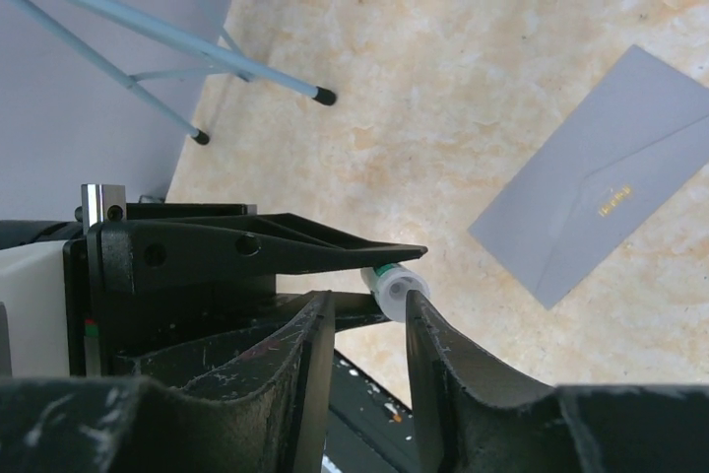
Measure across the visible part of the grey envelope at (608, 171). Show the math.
Actual span ≈ 11.1 cm
Edges: (561, 125), (651, 213)
Span in the image = √((651 - 561)² + (213 - 125)²) = 126 px
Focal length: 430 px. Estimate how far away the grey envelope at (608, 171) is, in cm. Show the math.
Distance = focal length · actual span / span in the image = 430 · 11.1 / 126 = 37.9 cm
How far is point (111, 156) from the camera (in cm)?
66.9
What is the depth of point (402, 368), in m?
0.474
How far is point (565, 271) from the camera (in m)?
0.392
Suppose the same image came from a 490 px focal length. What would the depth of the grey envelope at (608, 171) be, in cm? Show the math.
Distance = focal length · actual span / span in the image = 490 · 11.1 / 126 = 43.2 cm
